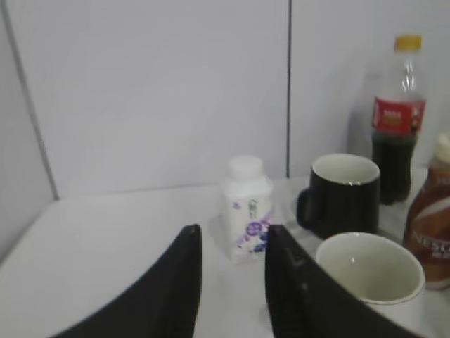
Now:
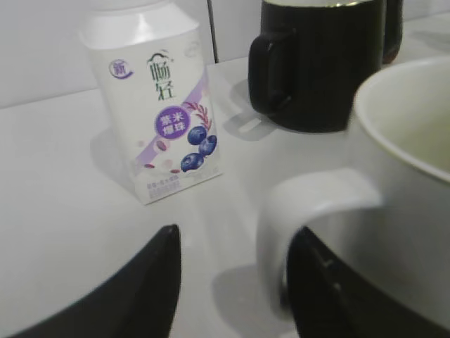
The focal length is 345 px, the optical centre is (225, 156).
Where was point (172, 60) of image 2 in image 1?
[258, 203]
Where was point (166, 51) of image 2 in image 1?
[256, 199]
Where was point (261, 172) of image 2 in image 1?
hidden
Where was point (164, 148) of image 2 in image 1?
[247, 240]
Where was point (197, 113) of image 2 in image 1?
[266, 225]
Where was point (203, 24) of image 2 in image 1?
[282, 154]
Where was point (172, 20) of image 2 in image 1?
[261, 186]
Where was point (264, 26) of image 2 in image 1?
[311, 182]
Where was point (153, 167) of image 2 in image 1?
[241, 247]
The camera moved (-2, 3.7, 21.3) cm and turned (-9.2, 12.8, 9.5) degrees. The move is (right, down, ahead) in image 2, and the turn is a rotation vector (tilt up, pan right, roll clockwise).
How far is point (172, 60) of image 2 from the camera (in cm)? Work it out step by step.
In image 1: (258, 203)
Lens distortion: small
With the camera's turn undone = (258, 203) rotated by (9.2, -12.8, -9.5) degrees = (184, 148)
Parallax in y = 148 - 60 = 88 px
Pixels from centre = 148 - 156 = -8 px
Depth = (focal length * move down - pixels from centre * move ahead) / parallax = (345 * 3.7 - (-8) * 21.3) / 88 = (1276.5 - (-170.4)) / 88 = 1446.9 / 88 = 16.4 cm
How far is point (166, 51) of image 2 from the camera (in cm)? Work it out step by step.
In image 1: (256, 199)
Lens distortion: small
With the camera's turn undone = (256, 199) rotated by (9.2, -12.8, -9.5) degrees = (181, 144)
Parallax in y = 144 - 51 = 93 px
Pixels from centre = 144 - 156 = -12 px
Depth = (focal length * move down - pixels from centre * move ahead) / parallax = (345 * 3.7 - (-12) * 21.3) / 93 = (1276.5 - (-255.6)) / 93 = 1532.1 / 93 = 16.5 cm
